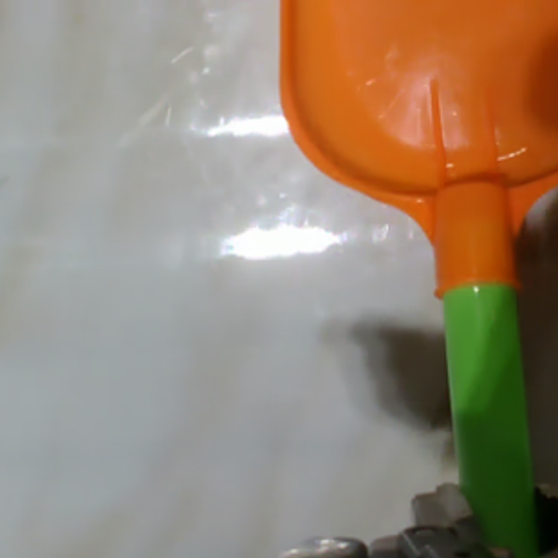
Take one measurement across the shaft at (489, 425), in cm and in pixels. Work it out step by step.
Real span ≈ 1.6 cm
Edges: (454, 429), (526, 422)
Apparent span = √((526 − 454)² + (429 − 422)²) = 72 px
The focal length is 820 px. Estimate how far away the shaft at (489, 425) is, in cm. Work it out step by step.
Distance = focal length × real span ÷ apparent span = 820 × 1.6 ÷ 72 = 18.2 cm
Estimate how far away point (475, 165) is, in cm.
19.4
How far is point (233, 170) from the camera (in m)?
0.284
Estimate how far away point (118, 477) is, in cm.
31.6
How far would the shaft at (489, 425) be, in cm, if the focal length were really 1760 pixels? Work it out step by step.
Distance = focal length × real span ÷ apparent span = 1760 × 1.6 ÷ 72 = 39.1 cm
